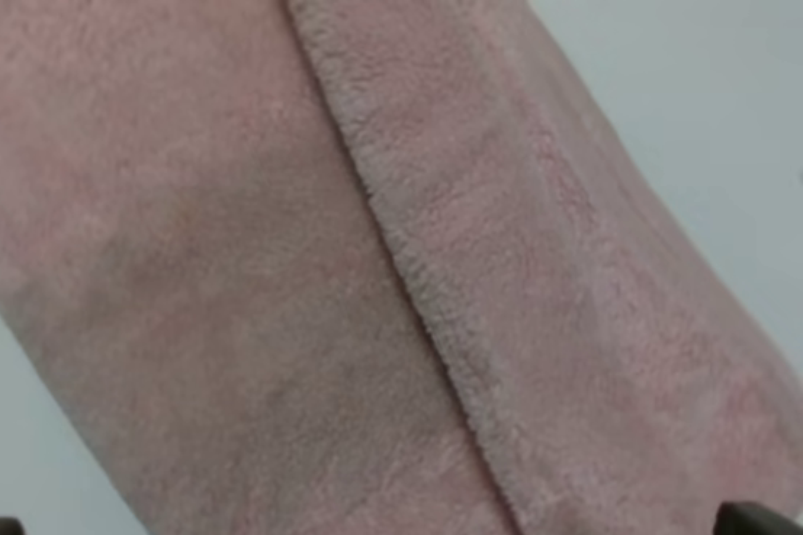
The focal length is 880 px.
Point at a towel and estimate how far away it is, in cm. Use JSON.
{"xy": [219, 210], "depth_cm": 22.7}
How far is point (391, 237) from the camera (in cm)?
21.4
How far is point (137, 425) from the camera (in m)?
0.226
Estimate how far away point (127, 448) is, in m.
0.227
